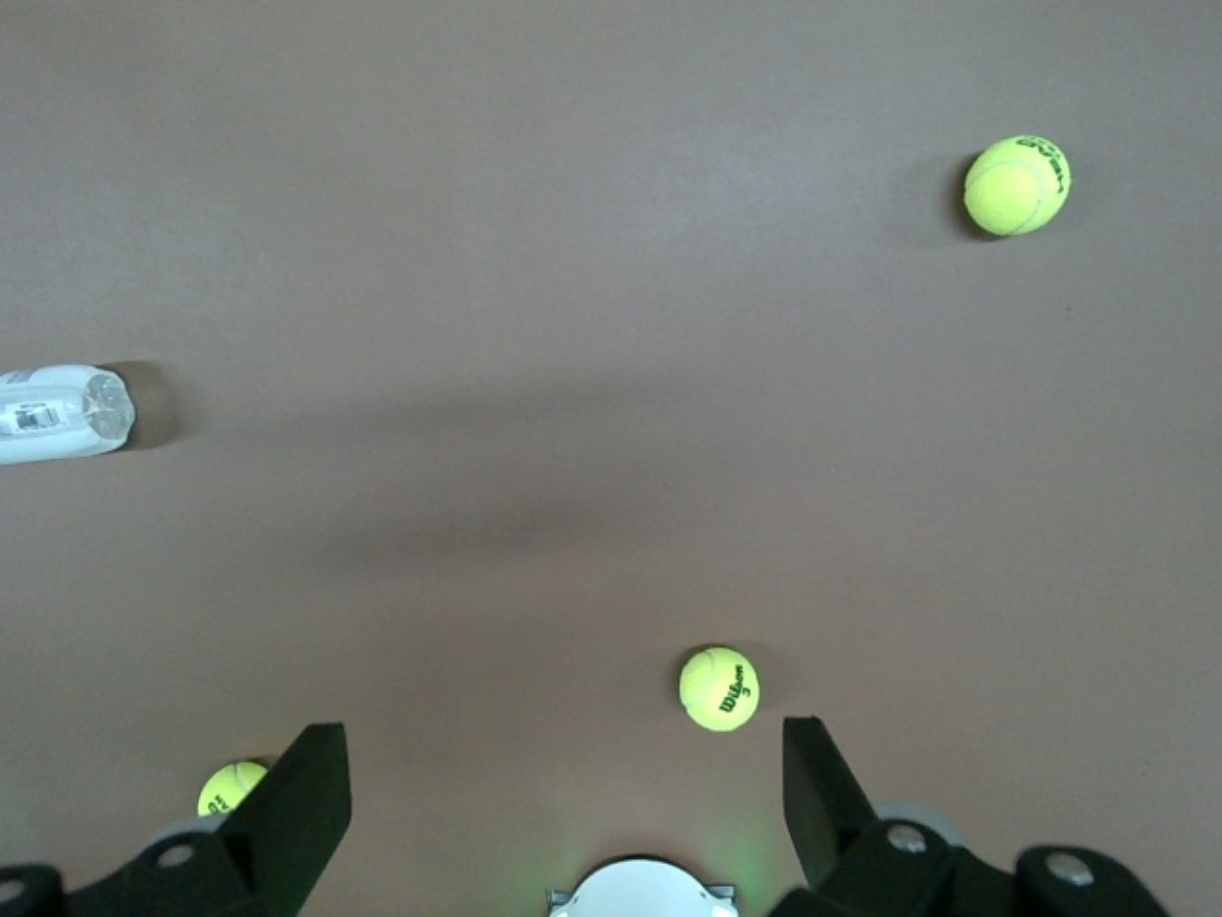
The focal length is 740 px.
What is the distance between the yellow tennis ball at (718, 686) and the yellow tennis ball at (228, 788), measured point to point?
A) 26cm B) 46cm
B) 46cm
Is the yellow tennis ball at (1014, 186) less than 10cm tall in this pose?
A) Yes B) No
A) Yes
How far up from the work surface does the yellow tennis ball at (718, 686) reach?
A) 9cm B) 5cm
B) 5cm
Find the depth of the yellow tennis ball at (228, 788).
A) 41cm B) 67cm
B) 67cm
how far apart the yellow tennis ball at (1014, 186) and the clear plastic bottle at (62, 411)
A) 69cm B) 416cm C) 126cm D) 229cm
A) 69cm
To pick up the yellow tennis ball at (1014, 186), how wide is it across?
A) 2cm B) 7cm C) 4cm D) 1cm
B) 7cm
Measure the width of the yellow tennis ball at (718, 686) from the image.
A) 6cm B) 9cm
A) 6cm
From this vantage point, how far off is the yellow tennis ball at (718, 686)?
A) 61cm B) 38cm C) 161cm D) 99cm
A) 61cm
